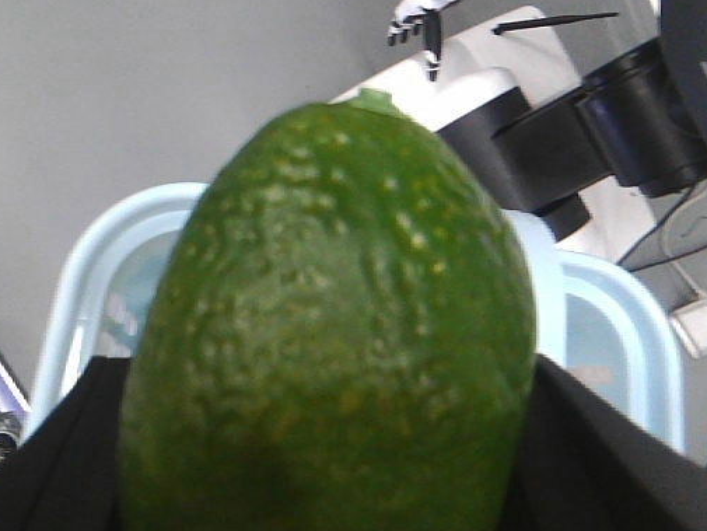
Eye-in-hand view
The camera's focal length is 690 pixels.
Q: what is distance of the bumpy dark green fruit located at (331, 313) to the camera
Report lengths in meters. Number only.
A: 0.083
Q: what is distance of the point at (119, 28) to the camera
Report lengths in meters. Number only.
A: 1.182
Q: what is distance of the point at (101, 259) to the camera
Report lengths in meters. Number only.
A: 0.286
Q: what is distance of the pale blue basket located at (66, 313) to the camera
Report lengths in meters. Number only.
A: 0.282
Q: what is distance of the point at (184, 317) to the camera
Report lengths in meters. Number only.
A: 0.088
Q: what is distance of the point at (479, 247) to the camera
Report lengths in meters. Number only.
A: 0.094
